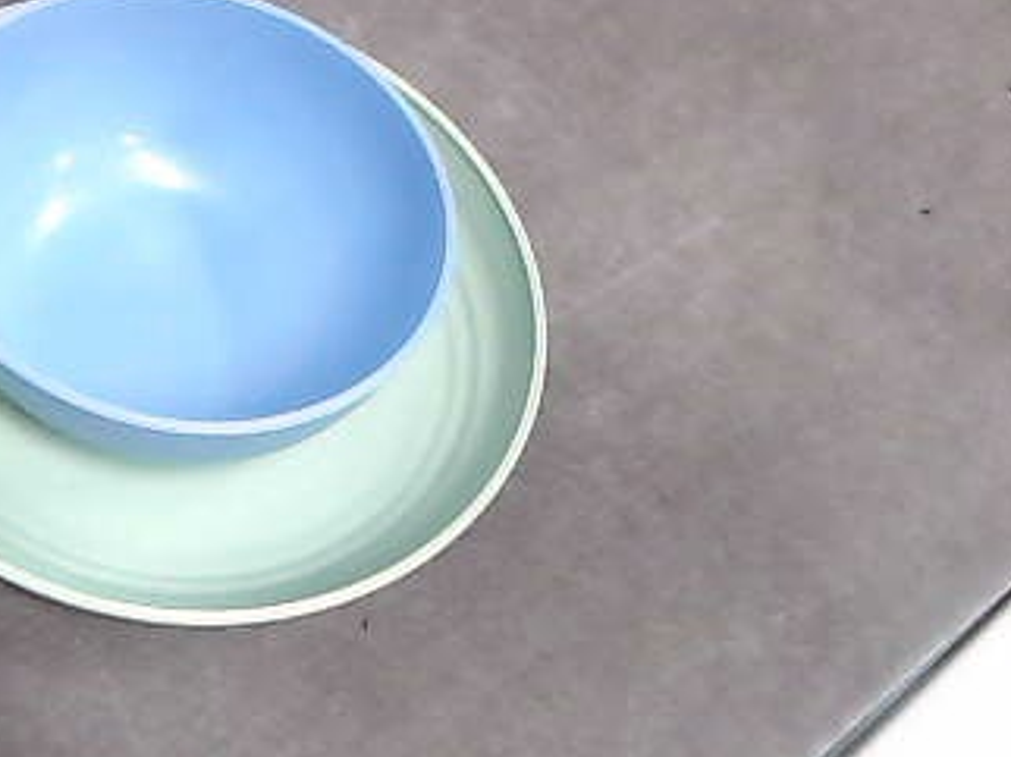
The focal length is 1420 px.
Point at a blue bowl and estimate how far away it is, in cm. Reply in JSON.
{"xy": [177, 208], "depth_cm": 41.3}
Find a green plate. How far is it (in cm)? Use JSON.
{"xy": [302, 529], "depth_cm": 38.0}
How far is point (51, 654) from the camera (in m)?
0.354
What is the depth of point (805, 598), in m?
0.409
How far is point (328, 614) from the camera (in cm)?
37.5
